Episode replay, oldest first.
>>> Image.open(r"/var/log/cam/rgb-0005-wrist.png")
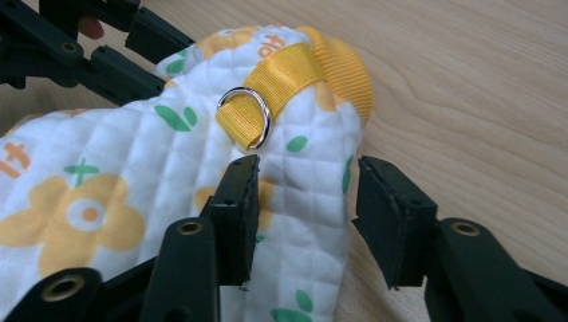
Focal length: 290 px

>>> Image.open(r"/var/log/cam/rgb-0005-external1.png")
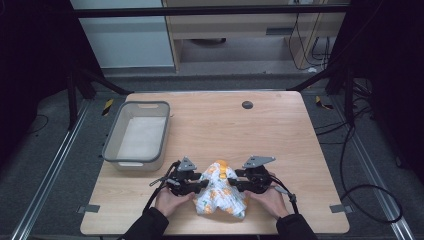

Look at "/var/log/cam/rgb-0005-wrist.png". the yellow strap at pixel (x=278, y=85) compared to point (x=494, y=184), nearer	yellow strap at pixel (x=278, y=85)
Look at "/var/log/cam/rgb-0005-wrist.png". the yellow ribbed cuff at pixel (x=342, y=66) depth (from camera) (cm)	12.6
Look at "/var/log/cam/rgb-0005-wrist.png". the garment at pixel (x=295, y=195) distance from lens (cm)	10.6
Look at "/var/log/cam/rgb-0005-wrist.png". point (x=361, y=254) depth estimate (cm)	12.2
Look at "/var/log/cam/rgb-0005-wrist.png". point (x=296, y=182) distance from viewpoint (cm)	10.5
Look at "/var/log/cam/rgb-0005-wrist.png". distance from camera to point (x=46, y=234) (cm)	8.4
